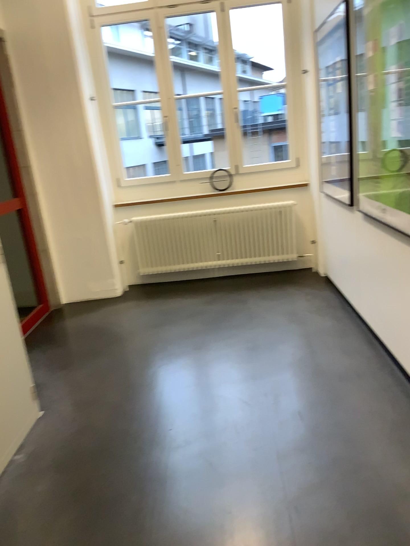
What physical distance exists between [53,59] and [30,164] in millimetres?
923

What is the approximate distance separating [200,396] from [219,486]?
0.72m

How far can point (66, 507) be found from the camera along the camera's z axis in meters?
1.88

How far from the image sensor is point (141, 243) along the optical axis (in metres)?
4.56

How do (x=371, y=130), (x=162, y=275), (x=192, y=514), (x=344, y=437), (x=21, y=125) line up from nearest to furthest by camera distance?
(x=192, y=514) < (x=344, y=437) < (x=371, y=130) < (x=21, y=125) < (x=162, y=275)

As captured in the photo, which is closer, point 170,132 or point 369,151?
point 369,151

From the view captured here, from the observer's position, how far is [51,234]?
4.25 meters

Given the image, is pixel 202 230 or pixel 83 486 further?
pixel 202 230

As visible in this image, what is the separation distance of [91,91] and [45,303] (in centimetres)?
205

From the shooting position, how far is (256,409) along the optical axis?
2.41m

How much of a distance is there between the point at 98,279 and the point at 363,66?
2983 mm

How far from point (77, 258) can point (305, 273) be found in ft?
7.43

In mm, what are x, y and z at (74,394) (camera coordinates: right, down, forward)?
(-782, 772, 2744)

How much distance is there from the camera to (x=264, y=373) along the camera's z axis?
2.76 m

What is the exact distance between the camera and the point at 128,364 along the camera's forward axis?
308 cm

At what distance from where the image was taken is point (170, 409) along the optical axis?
250 centimetres

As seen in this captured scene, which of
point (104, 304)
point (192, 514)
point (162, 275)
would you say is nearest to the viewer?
point (192, 514)

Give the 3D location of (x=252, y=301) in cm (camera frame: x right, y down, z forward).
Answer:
(42, 30, 402)

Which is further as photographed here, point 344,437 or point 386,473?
point 344,437

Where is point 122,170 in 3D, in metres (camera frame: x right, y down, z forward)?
(-0.85, -1.00, 4.69)

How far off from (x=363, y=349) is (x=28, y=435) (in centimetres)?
204

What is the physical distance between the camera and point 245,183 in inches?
182

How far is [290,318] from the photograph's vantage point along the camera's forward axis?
3.55 metres
